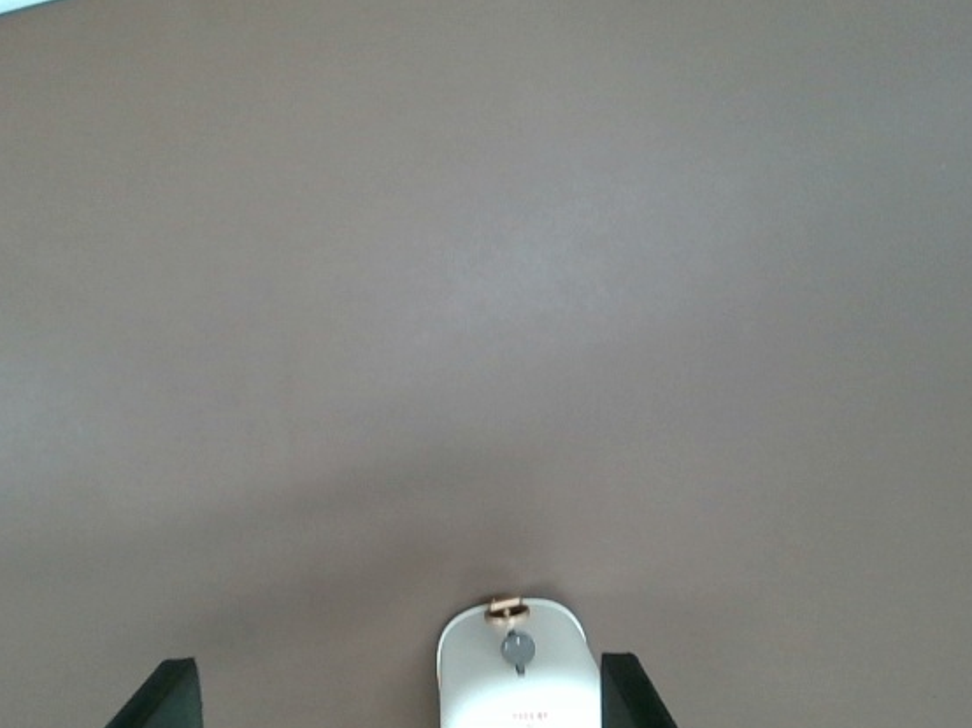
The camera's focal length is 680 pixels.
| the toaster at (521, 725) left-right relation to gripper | Right. |
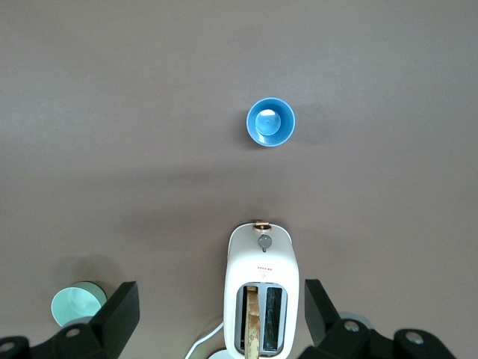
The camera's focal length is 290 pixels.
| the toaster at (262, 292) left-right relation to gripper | Right. |
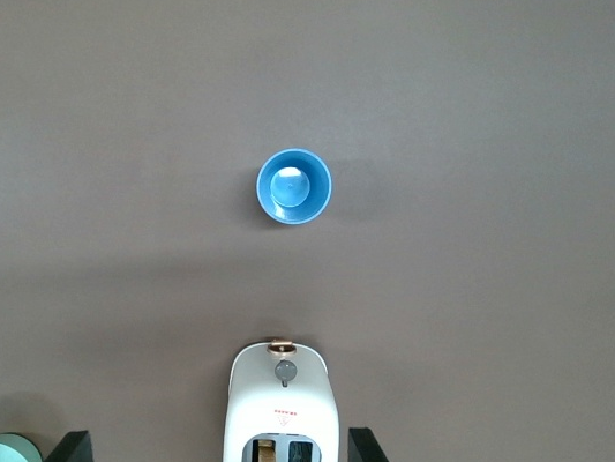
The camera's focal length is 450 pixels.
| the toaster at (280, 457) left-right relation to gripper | Right. |
